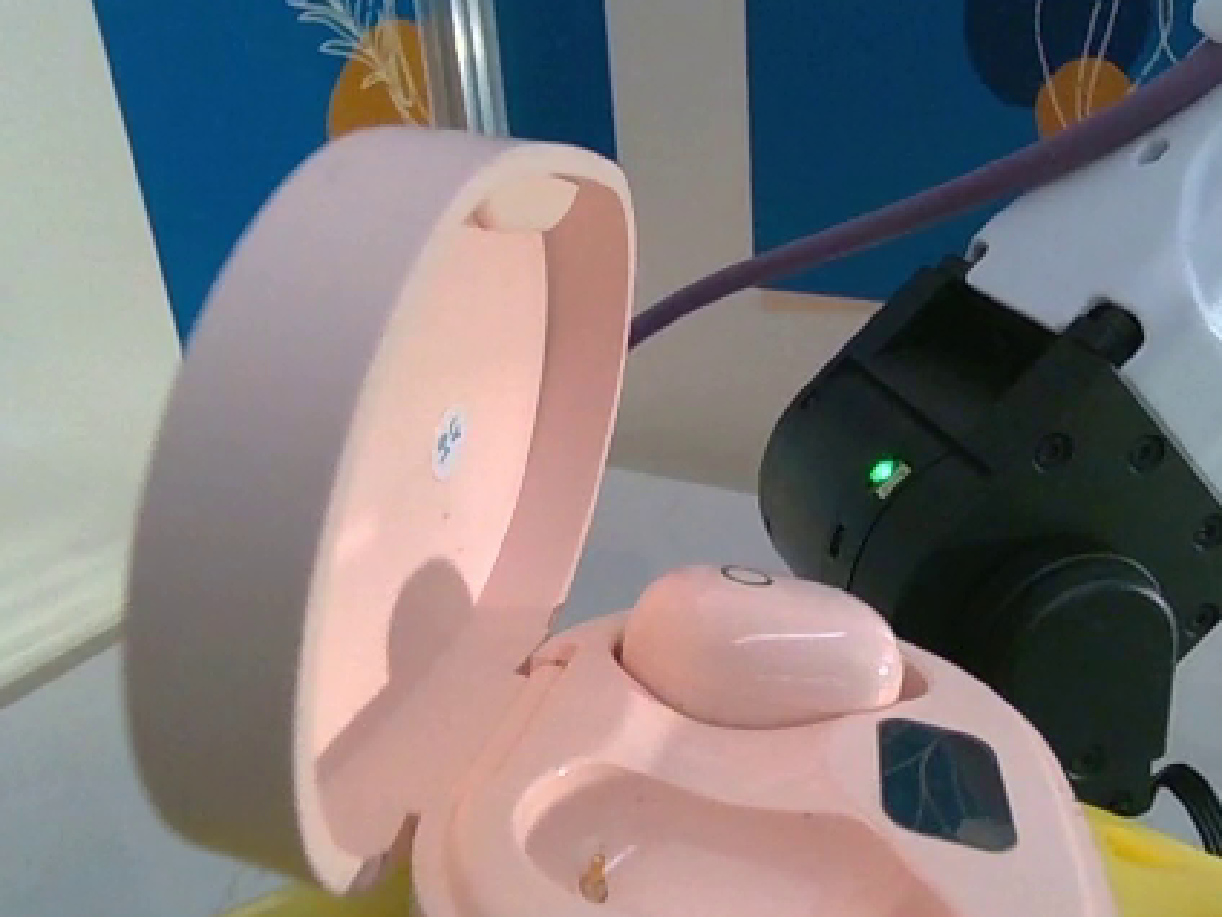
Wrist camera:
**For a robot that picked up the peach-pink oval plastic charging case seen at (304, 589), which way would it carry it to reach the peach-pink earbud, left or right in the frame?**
right

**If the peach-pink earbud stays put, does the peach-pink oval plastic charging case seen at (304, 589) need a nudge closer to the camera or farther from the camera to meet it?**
farther

